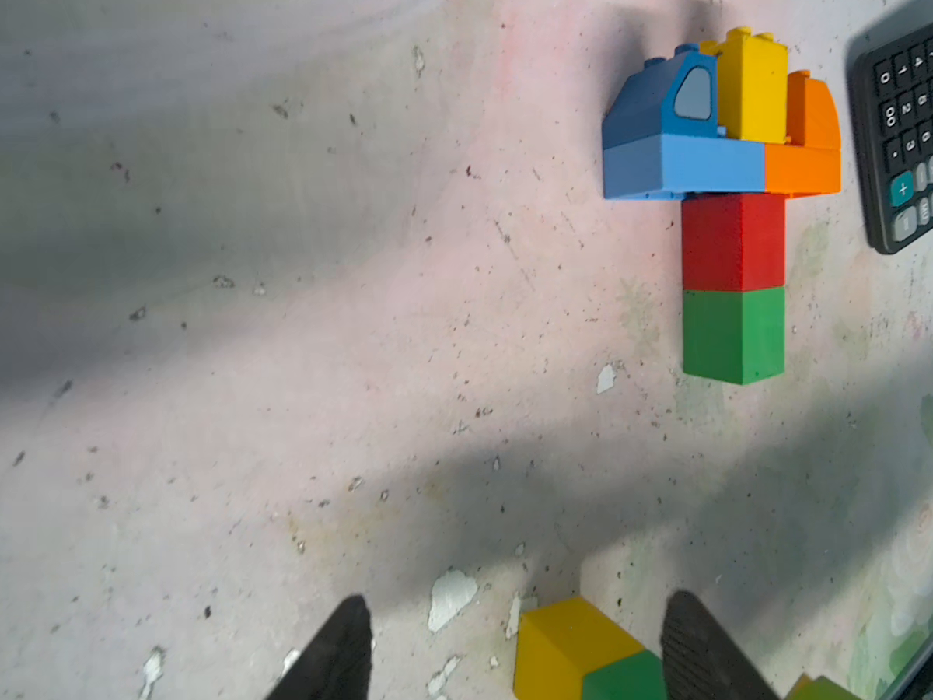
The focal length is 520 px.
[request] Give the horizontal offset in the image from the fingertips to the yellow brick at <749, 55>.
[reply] right 9.4 centimetres
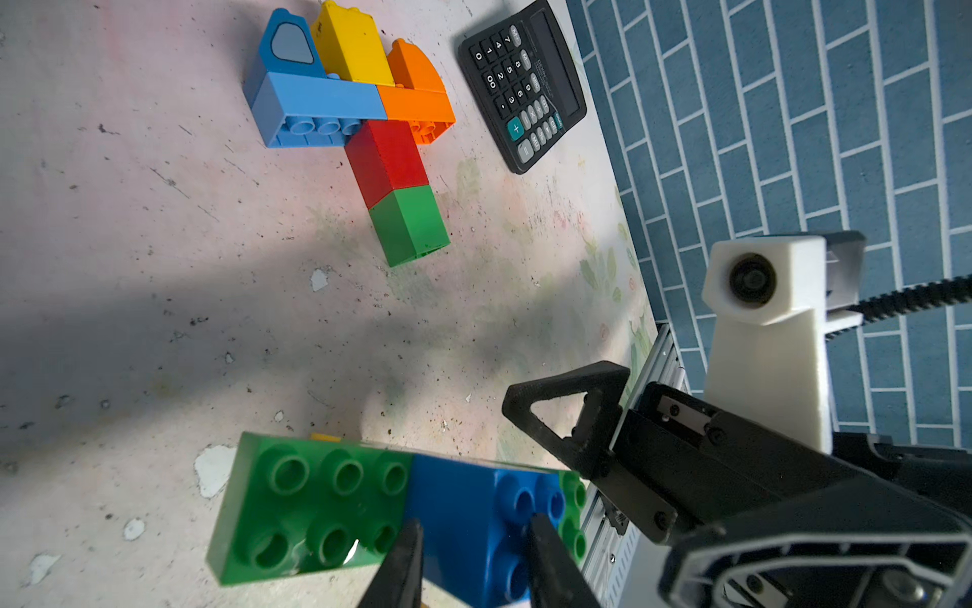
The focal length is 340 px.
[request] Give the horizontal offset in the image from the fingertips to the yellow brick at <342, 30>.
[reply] left 7.4 centimetres
